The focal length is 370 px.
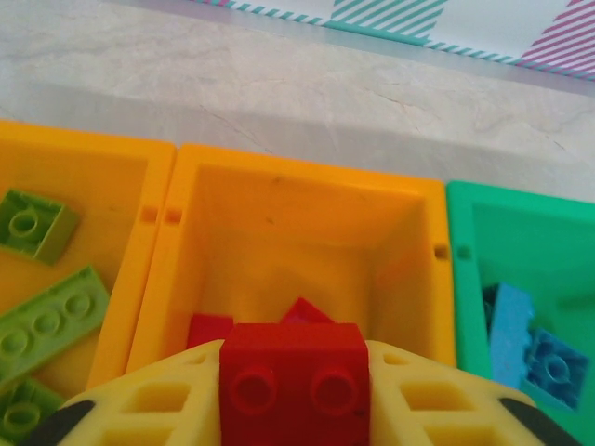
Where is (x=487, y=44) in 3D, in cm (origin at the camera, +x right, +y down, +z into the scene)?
(17.1, -15.8, 31.7)

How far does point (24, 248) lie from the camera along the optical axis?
18.6 cm

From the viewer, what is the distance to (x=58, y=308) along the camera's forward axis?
18.6cm

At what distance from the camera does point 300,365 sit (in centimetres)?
7.3

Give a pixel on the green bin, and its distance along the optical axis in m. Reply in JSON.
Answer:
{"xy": [521, 200], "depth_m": 0.167}

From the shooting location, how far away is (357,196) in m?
0.166

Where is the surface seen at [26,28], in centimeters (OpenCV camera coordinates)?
(-19.3, -14.3, 26.3)

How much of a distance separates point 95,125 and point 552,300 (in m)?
0.318

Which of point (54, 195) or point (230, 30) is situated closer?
point (54, 195)

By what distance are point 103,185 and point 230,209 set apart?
0.205 feet

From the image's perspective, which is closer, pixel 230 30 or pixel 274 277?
pixel 274 277

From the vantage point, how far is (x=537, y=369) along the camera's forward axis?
0.193m

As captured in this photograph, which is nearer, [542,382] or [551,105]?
[542,382]

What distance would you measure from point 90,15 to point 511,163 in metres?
0.338

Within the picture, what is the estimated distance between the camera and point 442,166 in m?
0.263

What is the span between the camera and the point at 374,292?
0.210 m

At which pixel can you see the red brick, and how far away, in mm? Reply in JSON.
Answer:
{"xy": [293, 381], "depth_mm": 74}

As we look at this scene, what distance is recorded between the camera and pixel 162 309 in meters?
0.131

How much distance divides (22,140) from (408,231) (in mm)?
172
